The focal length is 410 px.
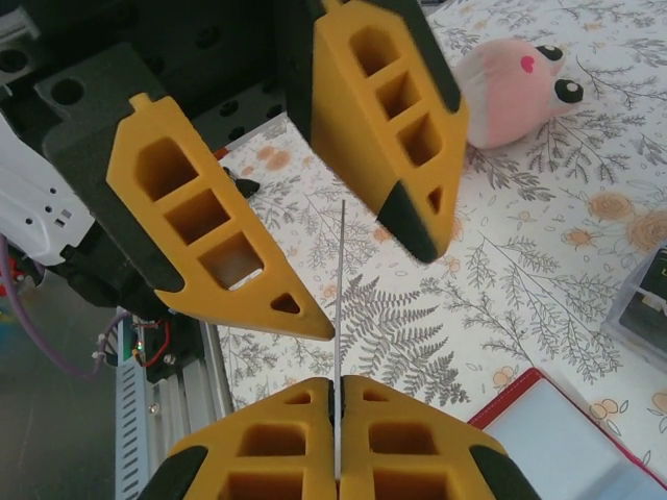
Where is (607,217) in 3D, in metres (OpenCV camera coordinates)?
(0.223, -0.026, 0.333)

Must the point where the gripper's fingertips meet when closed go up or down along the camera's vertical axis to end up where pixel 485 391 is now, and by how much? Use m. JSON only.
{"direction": "down", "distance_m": 0.070}

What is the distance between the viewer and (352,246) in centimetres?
43.6

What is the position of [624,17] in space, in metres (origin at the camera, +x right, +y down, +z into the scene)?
(0.321, -0.257, 0.451)

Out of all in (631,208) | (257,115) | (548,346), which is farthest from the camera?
(631,208)

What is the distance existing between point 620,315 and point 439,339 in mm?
128

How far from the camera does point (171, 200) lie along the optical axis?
82 millimetres

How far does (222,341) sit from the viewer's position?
439mm

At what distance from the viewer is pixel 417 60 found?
0.316 ft

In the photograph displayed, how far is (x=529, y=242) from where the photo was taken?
0.350m

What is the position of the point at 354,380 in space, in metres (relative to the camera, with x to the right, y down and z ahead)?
(0.004, 0.028, 0.088)

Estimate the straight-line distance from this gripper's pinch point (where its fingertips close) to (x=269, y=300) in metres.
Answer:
0.028

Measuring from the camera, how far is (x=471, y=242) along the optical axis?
0.376 meters

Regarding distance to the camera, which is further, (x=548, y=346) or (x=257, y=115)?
(x=548, y=346)

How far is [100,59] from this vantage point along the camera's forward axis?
8.4cm

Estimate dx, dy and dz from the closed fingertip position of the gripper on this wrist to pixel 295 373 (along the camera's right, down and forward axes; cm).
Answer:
(-3.7, 8.0, 28.4)

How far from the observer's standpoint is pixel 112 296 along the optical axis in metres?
0.424

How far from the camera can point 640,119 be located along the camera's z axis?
37.0 cm

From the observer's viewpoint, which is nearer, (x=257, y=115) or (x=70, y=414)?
(x=257, y=115)

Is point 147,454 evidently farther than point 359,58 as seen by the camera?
Yes

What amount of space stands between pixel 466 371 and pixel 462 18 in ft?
1.714

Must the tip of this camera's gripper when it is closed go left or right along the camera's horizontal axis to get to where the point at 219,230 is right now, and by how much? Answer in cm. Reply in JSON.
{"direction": "left", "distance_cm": 2.5}

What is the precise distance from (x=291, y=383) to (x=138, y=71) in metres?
0.330

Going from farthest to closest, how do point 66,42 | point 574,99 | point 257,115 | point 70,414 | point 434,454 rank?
point 70,414, point 574,99, point 257,115, point 66,42, point 434,454

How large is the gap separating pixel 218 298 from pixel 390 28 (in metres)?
0.072

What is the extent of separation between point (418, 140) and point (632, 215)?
306 millimetres

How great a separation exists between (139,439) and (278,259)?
1.364ft
